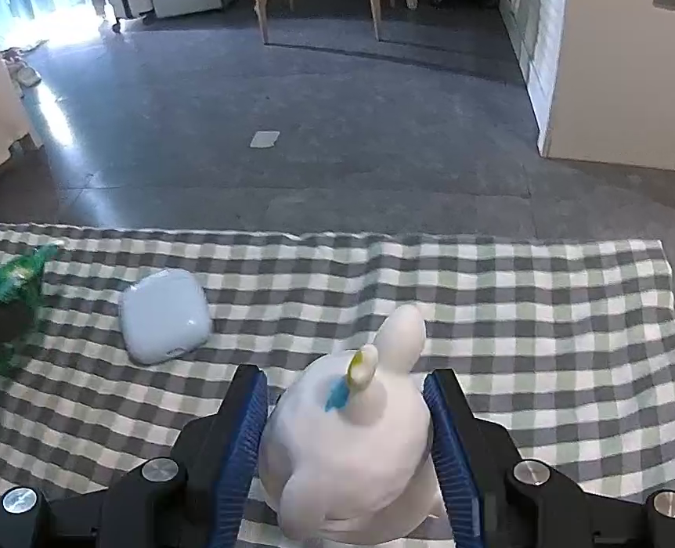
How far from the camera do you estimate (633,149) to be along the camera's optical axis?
1.013 metres

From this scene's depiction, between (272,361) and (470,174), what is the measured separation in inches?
37.73

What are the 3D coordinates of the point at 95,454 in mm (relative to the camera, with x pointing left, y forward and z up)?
(118, 203, -89)

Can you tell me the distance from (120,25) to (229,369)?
106.78 inches

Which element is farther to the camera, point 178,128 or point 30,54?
point 30,54

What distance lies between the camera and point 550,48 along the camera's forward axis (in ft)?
3.309

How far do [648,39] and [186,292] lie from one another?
1059 millimetres

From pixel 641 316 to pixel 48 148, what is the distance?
5.811ft

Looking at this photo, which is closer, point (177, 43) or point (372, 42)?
point (372, 42)

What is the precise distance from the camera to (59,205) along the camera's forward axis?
1.205 meters

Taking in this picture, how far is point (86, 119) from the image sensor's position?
1.534 meters

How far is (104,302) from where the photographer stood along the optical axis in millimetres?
265

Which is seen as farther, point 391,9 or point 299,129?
point 391,9

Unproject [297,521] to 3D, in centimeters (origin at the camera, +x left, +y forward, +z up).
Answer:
(0.9, 9.4, -5.3)

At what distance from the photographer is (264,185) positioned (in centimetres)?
113.1

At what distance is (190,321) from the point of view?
0.231 m

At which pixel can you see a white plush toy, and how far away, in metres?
(354, 450), 0.092 metres

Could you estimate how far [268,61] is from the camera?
1600 mm
